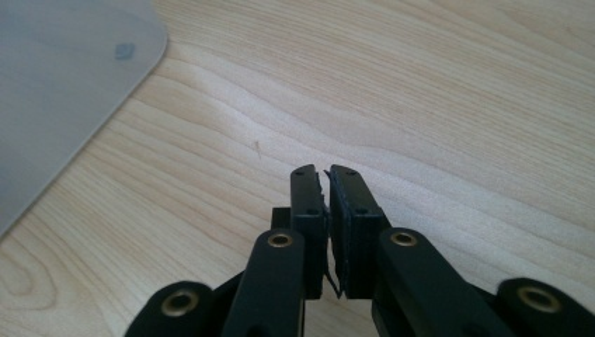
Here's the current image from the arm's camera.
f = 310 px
Pixel (54, 96) sits seven inches from the camera.
Pixel (528, 240) sits five inches from the camera.
Pixel (559, 58) sits six inches from the camera.
Pixel (439, 93) sits six inches from the camera.
Pixel (475, 323) sits two inches from the camera.
Pixel (70, 18) sits eight inches from the camera.
The estimated distance from pixel (439, 93) to pixel (493, 236) is three inches.
